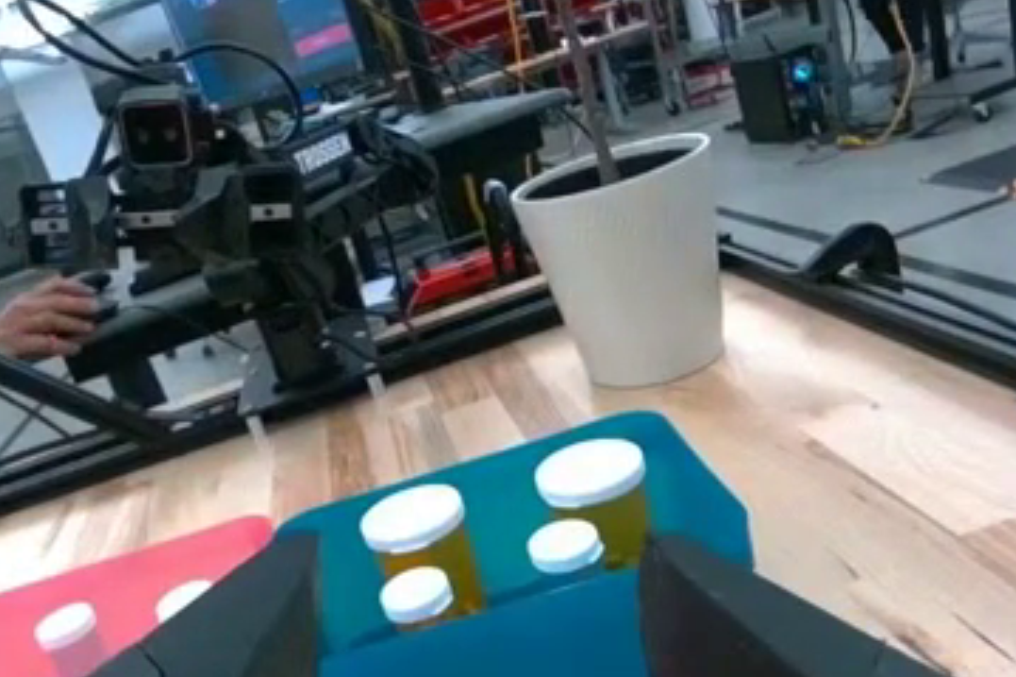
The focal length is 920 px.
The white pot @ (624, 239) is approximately 11 cm in width.
